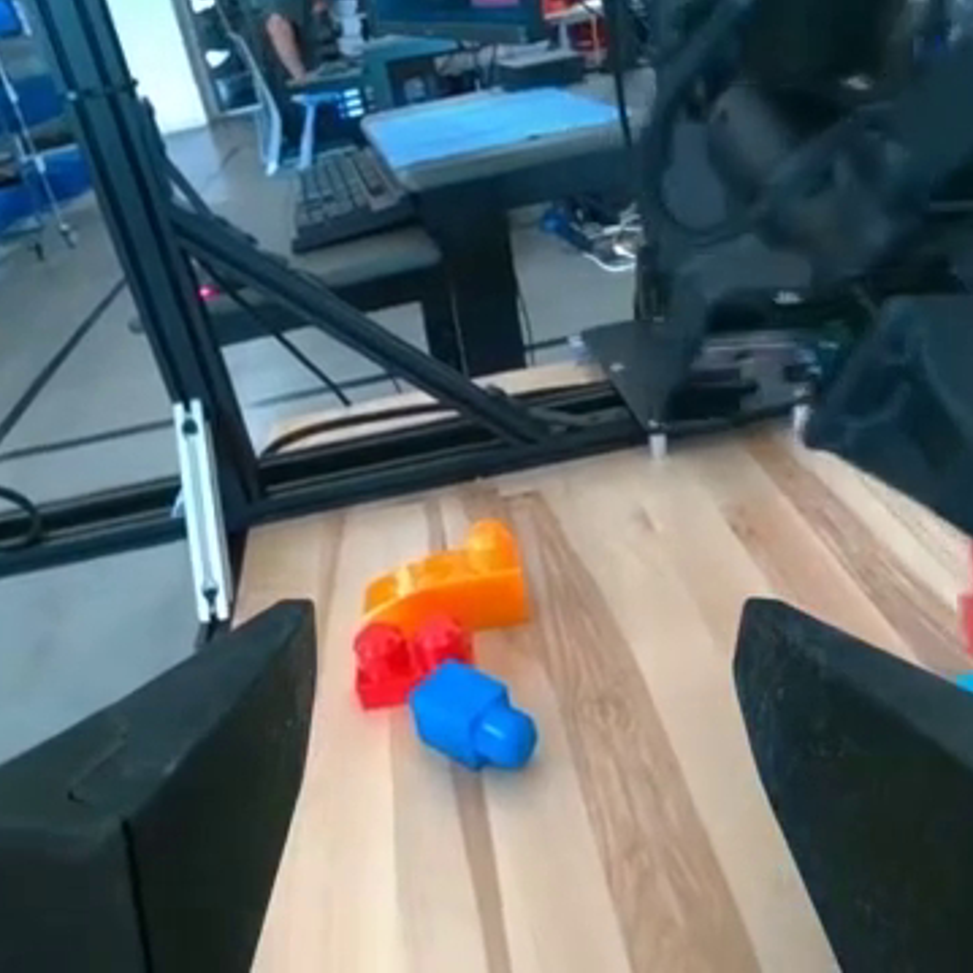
<question>Which way is the red two-stud block at 397,659 from the fingertips, left or right, and how far? Report lengths in millimetres. No need to be exact.</question>
<answer>left by 38</answer>
<question>Shift the hand to face the blue block at 470,719: how much over and up or down? Report lengths in millimetres. No need to be exact.</question>
<answer>left by 0; down by 190</answer>
<question>Euclidean distance, fingertips → the orange block at 464,584? Report lengths in millimetres. No need to be exact. Digits only.</question>
<answer>382</answer>
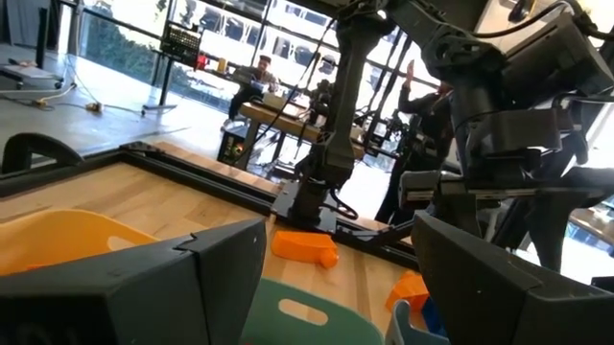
<question>Which way is the orange block at 303,247 from the fingertips, left or right, and how far? Report lengths in millimetres. No need to be exact.</question>
<answer>left by 22</answer>
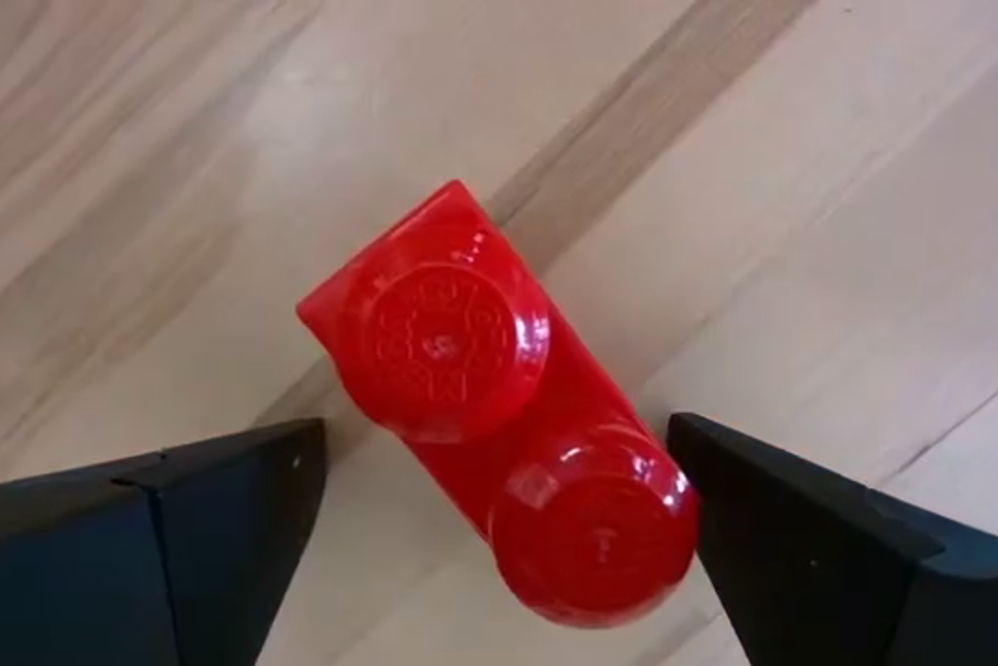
<question>Which way is the red two-stud block at 470,370 from the fingertips, left or right, and how far? Report lengths in millimetres. No need to be exact.</question>
<answer>left by 6</answer>
